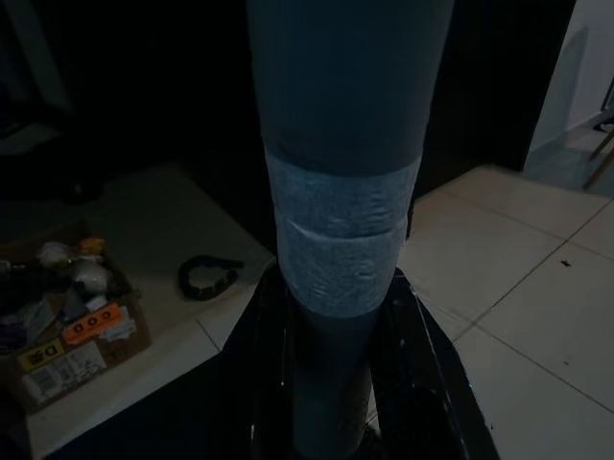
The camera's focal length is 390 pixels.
From this vantage point, how far off is the spot at pixel (x=388, y=276) (cm)?
Answer: 7 centimeters
Please tell me the depth of the spot at pixel (x=116, y=319) as seen from the camera. Report lengths in cm.
Answer: 96 centimeters
which is nearer, the spot at pixel (x=602, y=408) or the spot at pixel (x=287, y=321)
Answer: The spot at pixel (x=287, y=321)
the depth at the spot at pixel (x=348, y=407) (cm)?
Answer: 9 centimeters
More than 220 centimeters between the camera and the spot at pixel (x=108, y=278)? True or false?
Answer: False
Say the depth of the spot at pixel (x=81, y=381). Report lengths in cm.
Answer: 95 centimeters
Please compute the straight-line distance between the spot at pixel (x=81, y=381) and the spot at pixel (x=108, y=278). Report lengths in cm.
Answer: 27 centimeters
